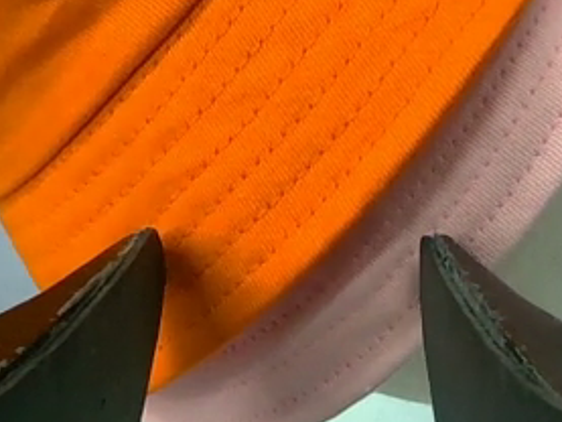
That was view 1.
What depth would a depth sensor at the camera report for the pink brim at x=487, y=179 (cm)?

14.1 centimetres

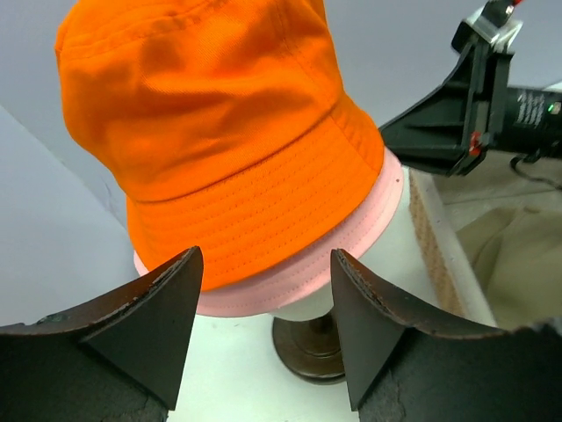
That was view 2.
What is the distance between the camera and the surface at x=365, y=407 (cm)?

9.1 centimetres

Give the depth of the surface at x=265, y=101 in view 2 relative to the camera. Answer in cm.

16.6 centimetres

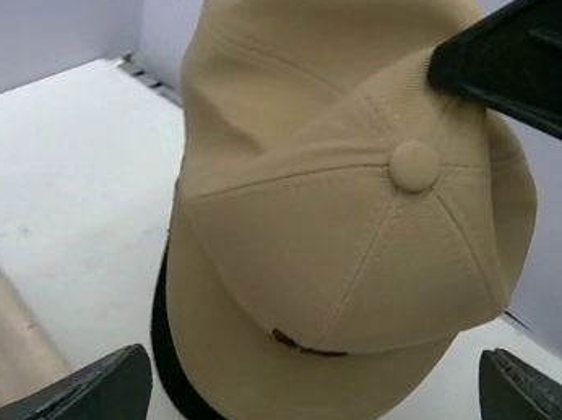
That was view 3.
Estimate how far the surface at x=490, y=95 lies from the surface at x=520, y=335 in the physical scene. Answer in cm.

50.6 centimetres

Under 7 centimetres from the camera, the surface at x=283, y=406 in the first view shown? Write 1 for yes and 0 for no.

0

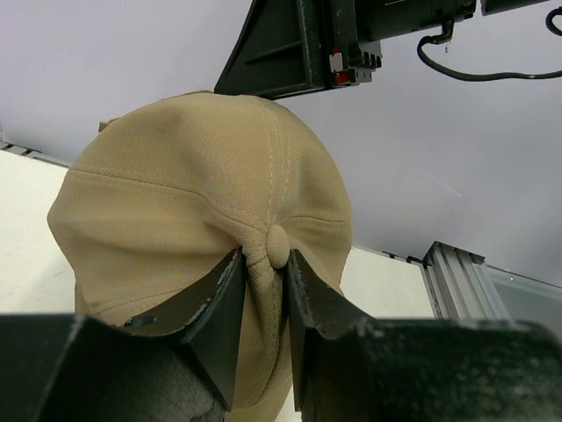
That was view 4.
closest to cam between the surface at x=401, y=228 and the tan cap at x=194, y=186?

the tan cap at x=194, y=186

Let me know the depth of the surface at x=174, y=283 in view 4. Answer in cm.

15.8 centimetres

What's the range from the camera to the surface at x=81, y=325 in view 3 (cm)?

52.4 centimetres

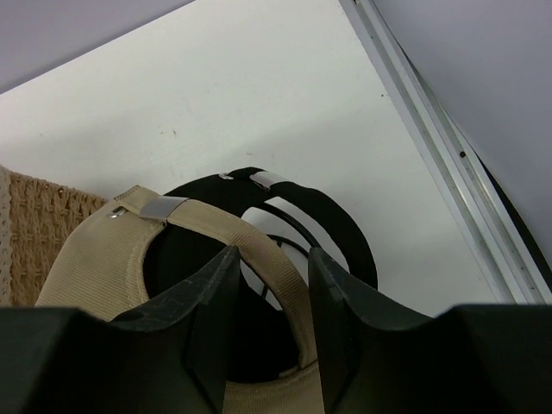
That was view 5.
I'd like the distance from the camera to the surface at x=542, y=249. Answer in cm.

37.9 centimetres

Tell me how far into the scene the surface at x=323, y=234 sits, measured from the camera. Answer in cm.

16.9 centimetres

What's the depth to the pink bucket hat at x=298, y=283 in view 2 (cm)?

18.4 centimetres

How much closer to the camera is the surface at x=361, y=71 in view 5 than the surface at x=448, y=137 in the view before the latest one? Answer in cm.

7.6 centimetres

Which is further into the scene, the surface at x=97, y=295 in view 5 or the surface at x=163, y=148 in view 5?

the surface at x=163, y=148 in view 5

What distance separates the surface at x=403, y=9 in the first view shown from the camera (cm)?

13.9 centimetres

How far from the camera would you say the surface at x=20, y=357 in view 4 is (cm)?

3.1 centimetres

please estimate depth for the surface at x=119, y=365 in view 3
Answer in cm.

12.9 centimetres

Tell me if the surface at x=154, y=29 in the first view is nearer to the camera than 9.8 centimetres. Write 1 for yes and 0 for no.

0

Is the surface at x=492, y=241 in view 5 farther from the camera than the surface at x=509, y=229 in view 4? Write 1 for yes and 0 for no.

0

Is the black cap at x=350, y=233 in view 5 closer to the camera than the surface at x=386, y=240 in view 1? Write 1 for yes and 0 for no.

0

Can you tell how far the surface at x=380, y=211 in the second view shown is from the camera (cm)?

19.6 centimetres

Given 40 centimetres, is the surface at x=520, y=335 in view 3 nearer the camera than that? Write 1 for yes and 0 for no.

0

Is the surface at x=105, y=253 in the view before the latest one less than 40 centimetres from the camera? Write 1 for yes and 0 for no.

1

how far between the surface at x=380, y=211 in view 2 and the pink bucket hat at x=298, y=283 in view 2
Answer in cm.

6.2 centimetres

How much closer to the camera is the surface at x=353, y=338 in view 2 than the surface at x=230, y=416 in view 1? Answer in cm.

5.9 centimetres

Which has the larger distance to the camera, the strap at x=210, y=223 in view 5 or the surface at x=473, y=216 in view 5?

the surface at x=473, y=216 in view 5

